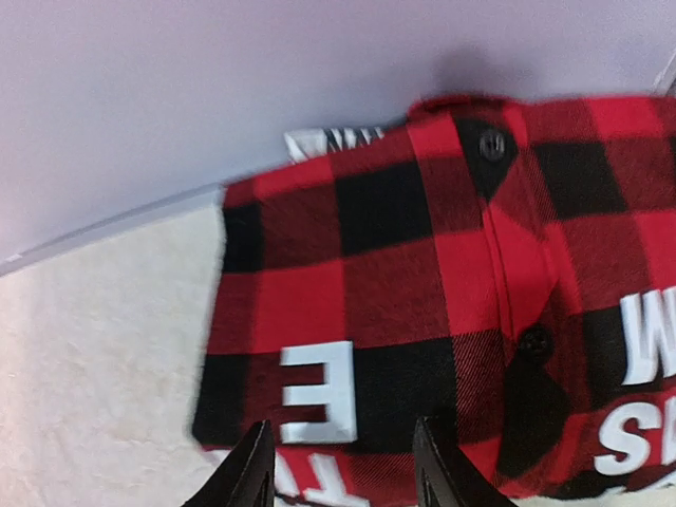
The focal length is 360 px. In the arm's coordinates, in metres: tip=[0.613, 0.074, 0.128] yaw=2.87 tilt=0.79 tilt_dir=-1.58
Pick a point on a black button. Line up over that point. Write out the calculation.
Black button: at (491, 142)
Going straight down, the gripper lands at: (369, 419)
Gap right in the image ~ 0.059 m
Gap up in the image ~ 0.105 m
Image right, in the arm's axes = (cos(yaw), sin(yaw)) = (cos(2.87), sin(2.87)) = (-0.963, 0.268)
Image up, in the arm's axes = (-sin(yaw), cos(yaw)) = (-0.268, -0.963)
Move = gap right * image right + gap up * image up = 0.059 * (-0.963, 0.268) + 0.105 * (-0.268, -0.963) = (-0.085, -0.085) m
Goal = tip + move = (0.613, 0.074) + (-0.085, -0.085) = (0.528, -0.011) m
Length of the move = sqrt((-0.085)**2 + (-0.085)**2) = 0.120 m
Already lined up (within 0.02 m)? 0.120 >= 0.02, so no
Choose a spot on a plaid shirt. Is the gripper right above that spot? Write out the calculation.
Plaid shirt: at (480, 258)
Going straight down, the gripper lands at: (369, 419)
Gap right in the image ~ 0.045 m
Gap up in the image ~ 0.057 m
Image right, in the arm's axes = (cos(yaw), sin(yaw)) = (cos(2.87), sin(2.87)) = (-0.963, 0.268)
Image up, in the arm's axes = (-sin(yaw), cos(yaw)) = (-0.268, -0.963)
Move = gap right * image right + gap up * image up = 0.045 * (-0.963, 0.268) + 0.057 * (-0.268, -0.963) = (-0.059, -0.043) m
Goal = tip + move = (0.613, 0.074) + (-0.059, -0.043) = (0.554, 0.031) m
Length of the move = sqrt((-0.059)**2 + (-0.043)**2) = 0.073 m
Lined up (within 0.02 m)? 0.073 >= 0.02, so no
